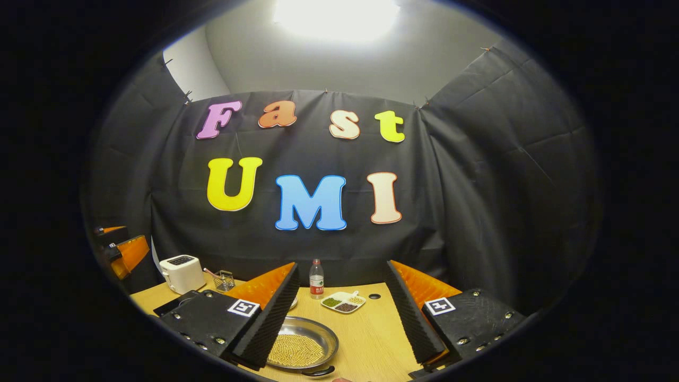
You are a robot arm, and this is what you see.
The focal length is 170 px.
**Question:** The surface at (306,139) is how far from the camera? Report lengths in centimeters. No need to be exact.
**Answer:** 88 centimeters.

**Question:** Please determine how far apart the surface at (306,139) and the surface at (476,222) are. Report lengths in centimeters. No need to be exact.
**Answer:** 97 centimeters.

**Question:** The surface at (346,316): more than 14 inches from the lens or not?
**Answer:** Yes.

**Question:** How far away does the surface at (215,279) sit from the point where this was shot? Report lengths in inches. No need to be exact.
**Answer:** 20 inches.

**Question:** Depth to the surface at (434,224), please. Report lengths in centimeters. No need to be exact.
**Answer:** 78 centimeters.

